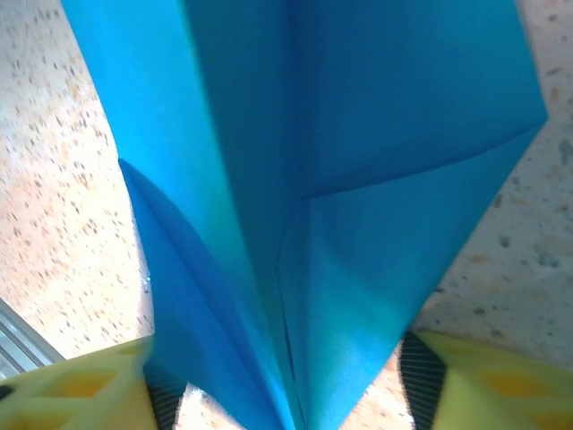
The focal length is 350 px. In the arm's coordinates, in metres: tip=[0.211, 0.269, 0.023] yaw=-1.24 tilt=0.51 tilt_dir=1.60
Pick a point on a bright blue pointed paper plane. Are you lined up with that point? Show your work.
Bright blue pointed paper plane: pixel (317, 150)
Going straight down, the gripper lands at: (294, 347)
Error right in the image ≈ 0.001 m
Error up in the image ≈ 0.052 m
Image right, in the arm's axes = (cos(yaw), sin(yaw)) = (cos(-1.24), sin(-1.24)) = (0.325, -0.946)
Image up, in the arm's axes = (-sin(yaw), cos(yaw)) = (0.946, 0.325)
Move = error right × image right + error up × image up = 0.001 × (0.325, -0.946) + 0.052 × (0.946, 0.325) = (0.050, 0.016) m
Target = tip + move = (0.211, 0.269) + (0.050, 0.016) = (0.261, 0.285) m
Length of the move = √(0.050² + 0.016²) = 0.052 m
Lined up (within 0.02 m)? 0.052 ≥ 0.02, so no
